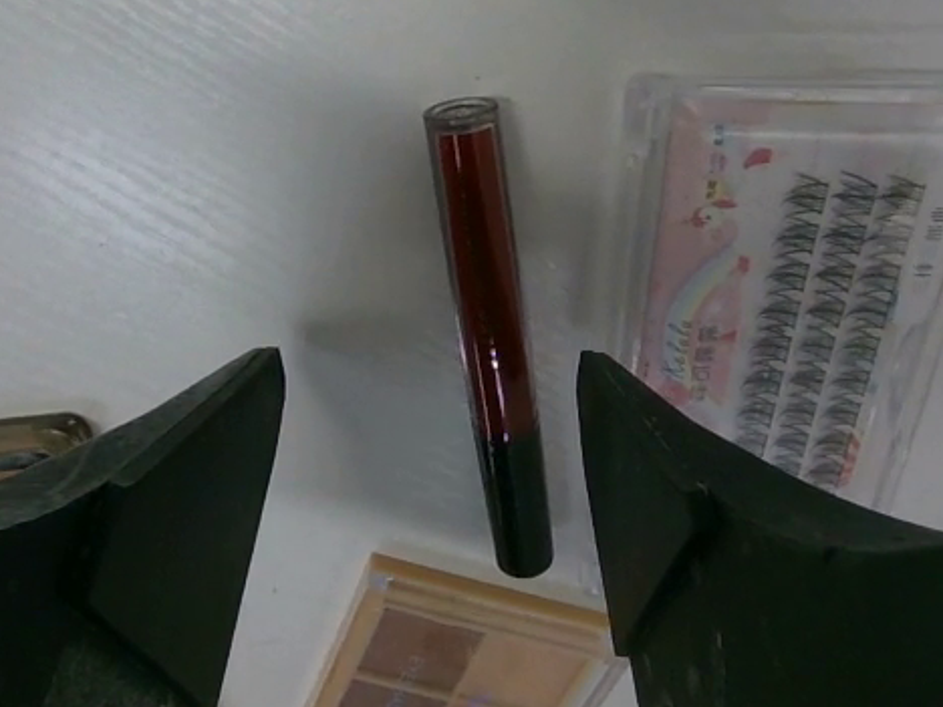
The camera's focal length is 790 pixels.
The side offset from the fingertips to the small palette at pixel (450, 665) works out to 4 mm right.
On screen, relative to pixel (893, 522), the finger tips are higher.
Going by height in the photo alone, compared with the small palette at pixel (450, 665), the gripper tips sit higher.
